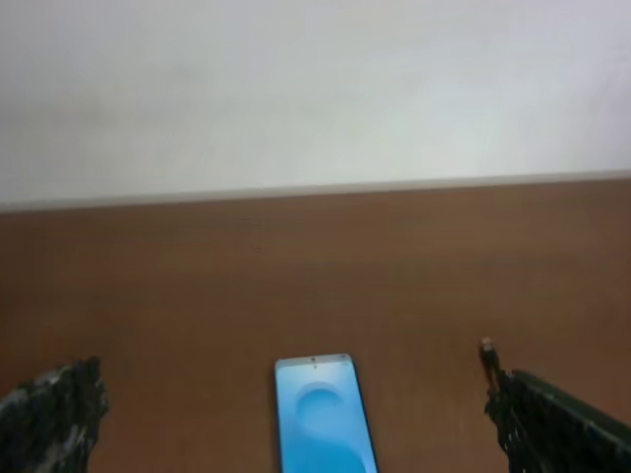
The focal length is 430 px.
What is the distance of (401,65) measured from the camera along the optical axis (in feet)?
1.705

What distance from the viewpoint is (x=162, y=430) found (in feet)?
1.159

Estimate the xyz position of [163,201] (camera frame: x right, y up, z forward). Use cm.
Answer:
(-21.1, 4.8, 58.6)

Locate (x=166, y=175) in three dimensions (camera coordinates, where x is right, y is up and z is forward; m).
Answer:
(-0.202, 0.082, 0.571)

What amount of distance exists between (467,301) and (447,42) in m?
0.305

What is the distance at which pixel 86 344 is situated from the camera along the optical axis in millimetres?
412

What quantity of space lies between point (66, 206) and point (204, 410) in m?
0.369

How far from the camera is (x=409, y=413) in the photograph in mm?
376

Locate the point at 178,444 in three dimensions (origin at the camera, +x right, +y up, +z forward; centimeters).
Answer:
(-11.3, -17.1, 34.6)

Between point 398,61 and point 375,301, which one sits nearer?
point 375,301

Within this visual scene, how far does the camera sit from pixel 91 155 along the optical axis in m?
0.535

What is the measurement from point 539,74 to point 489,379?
395 millimetres

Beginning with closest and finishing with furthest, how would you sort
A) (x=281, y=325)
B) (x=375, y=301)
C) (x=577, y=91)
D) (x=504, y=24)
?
1. (x=281, y=325)
2. (x=375, y=301)
3. (x=504, y=24)
4. (x=577, y=91)

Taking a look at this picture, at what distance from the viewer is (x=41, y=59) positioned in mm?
455

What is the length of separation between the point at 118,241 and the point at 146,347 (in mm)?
171

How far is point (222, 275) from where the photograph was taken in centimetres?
48.9

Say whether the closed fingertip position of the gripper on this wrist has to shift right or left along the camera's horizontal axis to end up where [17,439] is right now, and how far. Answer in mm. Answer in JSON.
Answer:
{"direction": "left", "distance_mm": 46}

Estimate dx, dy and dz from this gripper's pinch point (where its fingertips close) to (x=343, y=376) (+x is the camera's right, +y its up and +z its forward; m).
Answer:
(0.029, -0.094, 0.294)

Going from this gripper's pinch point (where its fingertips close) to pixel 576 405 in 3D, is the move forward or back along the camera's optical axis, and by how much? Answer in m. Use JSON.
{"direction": "back", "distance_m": 0.019}

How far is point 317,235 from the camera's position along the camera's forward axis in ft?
1.796

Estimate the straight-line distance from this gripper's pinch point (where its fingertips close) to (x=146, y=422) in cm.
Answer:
32.3

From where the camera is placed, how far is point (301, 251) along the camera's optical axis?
0.523 metres

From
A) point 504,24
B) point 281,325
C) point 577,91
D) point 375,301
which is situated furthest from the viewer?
point 577,91

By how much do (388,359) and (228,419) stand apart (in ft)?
0.524

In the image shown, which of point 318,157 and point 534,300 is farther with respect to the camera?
point 318,157

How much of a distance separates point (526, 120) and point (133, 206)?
555 millimetres
